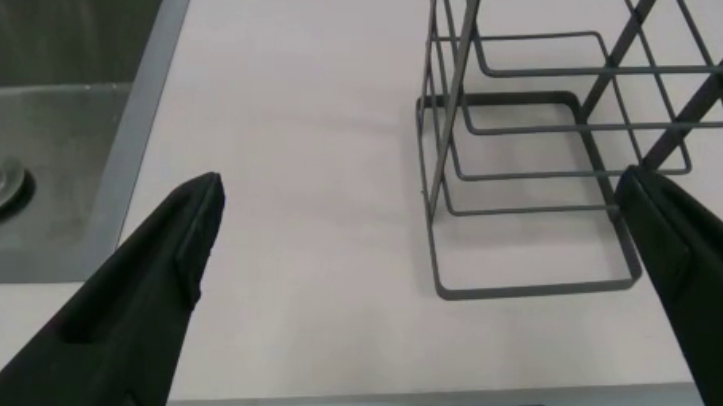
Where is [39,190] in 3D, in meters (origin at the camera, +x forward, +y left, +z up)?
(0.576, 0.350, 0.014)

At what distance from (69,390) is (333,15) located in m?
0.427

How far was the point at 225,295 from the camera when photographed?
302 millimetres

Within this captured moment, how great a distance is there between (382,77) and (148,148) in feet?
0.588

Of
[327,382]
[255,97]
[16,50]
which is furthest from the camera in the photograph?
[16,50]

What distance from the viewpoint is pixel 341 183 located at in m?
0.345

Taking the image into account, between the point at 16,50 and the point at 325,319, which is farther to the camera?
the point at 16,50

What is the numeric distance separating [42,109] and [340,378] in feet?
1.837

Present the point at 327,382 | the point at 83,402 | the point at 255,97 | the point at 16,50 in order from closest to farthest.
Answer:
the point at 83,402, the point at 327,382, the point at 255,97, the point at 16,50

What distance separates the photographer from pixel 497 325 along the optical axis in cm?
28.3

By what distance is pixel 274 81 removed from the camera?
15.94 inches

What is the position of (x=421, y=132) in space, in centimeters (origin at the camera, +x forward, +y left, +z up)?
(36.6, -4.2, 4.9)

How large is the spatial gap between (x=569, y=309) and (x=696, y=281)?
0.202 metres

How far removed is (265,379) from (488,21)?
0.355 metres

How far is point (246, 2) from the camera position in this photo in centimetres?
46.5

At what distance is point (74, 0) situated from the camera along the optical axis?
22.16 inches

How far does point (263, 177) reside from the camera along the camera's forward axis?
13.82 inches

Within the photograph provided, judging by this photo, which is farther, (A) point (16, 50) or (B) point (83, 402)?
(A) point (16, 50)

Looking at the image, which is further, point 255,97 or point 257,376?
point 255,97

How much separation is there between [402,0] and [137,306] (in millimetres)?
434

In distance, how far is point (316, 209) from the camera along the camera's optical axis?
1.096 feet

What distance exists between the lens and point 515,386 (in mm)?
264

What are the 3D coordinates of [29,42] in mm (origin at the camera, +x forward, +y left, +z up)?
(603, 374, 181)
